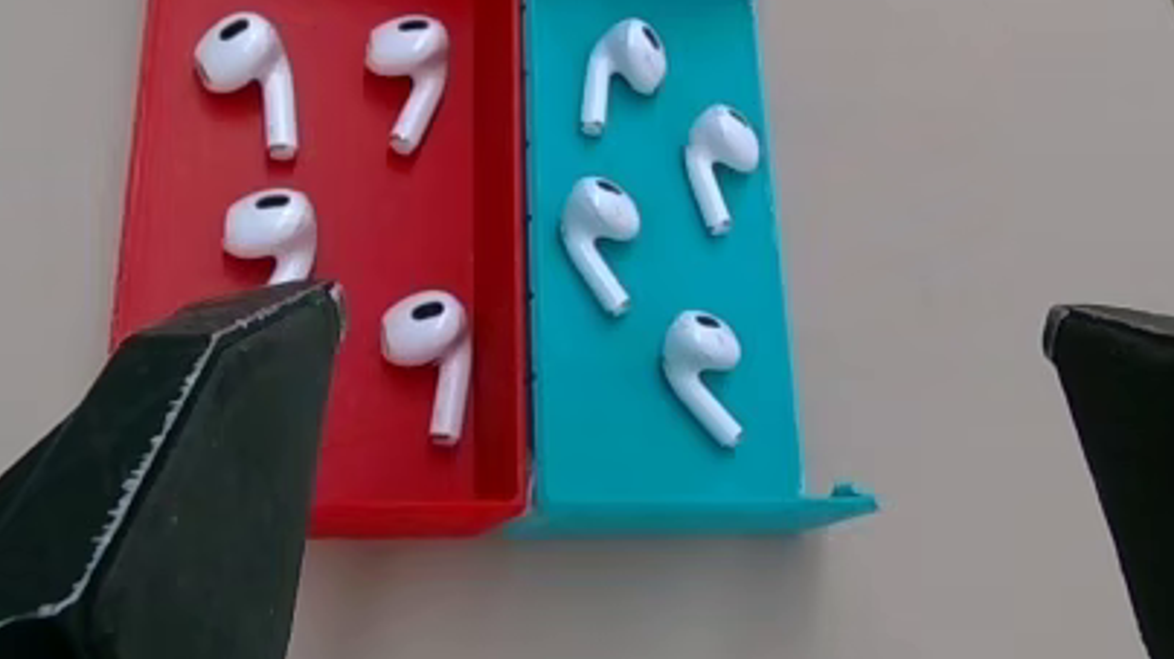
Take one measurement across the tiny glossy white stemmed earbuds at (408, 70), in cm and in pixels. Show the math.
True size ≈ 3.2 cm
Edges: (408, 15), (408, 155)
Size in the image = 155 - 15 = 140 px
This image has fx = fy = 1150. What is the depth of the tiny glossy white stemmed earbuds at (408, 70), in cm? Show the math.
Distance from the camera = focal length · true size / size in the image = 1150 · 3.2 / 140 = 26.3 cm
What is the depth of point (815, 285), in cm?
28.4
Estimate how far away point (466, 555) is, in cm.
22.9
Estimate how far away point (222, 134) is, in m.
0.240
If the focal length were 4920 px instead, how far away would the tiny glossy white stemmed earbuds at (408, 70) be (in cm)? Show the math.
Distance from the camera = focal length · true size / size in the image = 4920 · 3.2 / 140 = 112.5 cm
